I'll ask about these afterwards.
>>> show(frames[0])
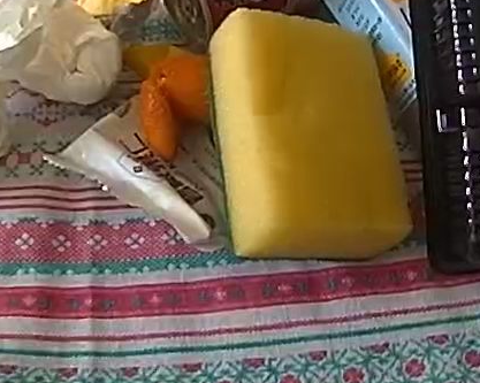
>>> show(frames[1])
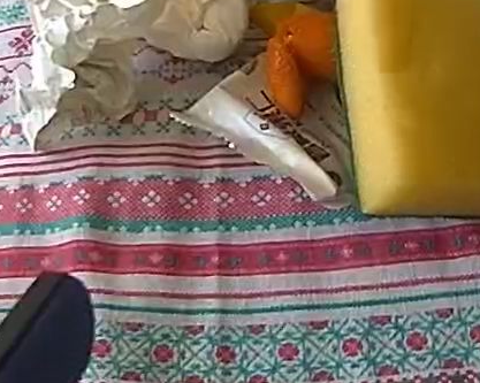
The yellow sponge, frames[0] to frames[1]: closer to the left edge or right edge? right edge
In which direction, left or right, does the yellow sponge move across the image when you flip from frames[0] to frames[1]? right
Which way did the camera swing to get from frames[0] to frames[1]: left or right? left
